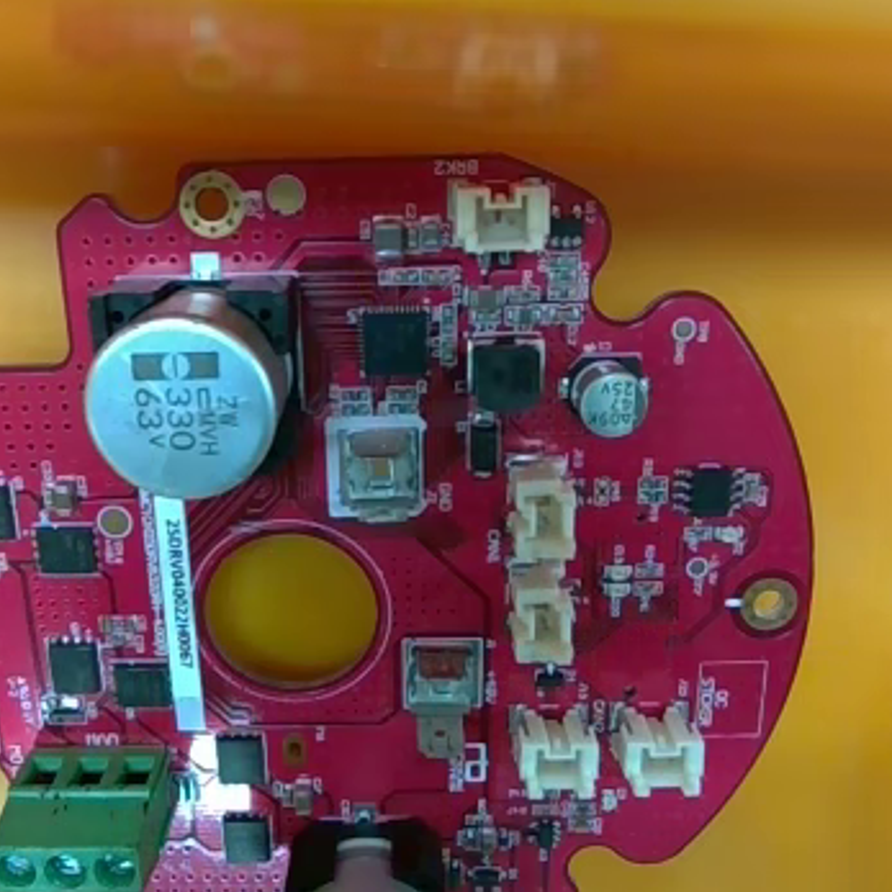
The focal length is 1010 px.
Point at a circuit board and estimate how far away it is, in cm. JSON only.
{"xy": [574, 574], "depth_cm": 11.4}
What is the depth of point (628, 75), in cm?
10.4
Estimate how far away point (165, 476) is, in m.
0.098
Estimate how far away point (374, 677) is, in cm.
11.7
